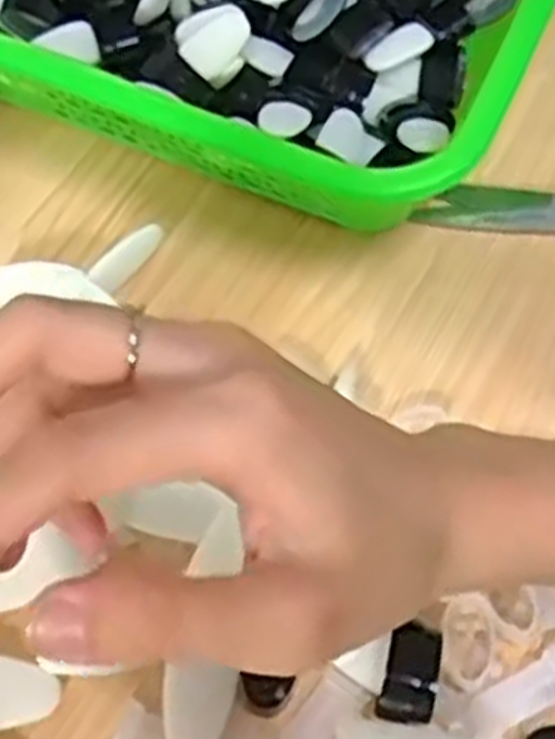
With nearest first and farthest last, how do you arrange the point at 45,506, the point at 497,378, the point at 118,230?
1. the point at 45,506
2. the point at 497,378
3. the point at 118,230

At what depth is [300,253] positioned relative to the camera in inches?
19.15

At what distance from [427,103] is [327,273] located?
97mm

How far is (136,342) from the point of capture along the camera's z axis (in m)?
0.25

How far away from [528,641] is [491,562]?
125mm

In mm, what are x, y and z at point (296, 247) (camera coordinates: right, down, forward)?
(8, -55, 489)

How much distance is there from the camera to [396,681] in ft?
1.27

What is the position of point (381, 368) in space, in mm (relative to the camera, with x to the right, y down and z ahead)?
(42, -1, 456)

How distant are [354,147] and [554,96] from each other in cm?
10.7

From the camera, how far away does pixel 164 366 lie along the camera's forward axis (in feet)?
0.83

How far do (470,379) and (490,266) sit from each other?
56 millimetres

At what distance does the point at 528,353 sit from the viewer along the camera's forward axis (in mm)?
456

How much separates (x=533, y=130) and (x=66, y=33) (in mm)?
227

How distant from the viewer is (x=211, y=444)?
0.770 ft

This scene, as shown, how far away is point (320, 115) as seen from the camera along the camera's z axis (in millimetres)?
494

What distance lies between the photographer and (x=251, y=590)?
24.1 cm

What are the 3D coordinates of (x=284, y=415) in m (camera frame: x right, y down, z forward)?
(0.001, 0.010, 0.242)

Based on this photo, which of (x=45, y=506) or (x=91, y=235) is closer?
(x=45, y=506)

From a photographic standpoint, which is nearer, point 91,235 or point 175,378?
point 175,378

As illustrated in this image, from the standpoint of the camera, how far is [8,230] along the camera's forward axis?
506 mm

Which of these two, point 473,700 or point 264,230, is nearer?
point 473,700

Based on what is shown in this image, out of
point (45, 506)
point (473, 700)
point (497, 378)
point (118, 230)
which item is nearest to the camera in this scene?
point (45, 506)

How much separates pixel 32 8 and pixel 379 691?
1.113 feet
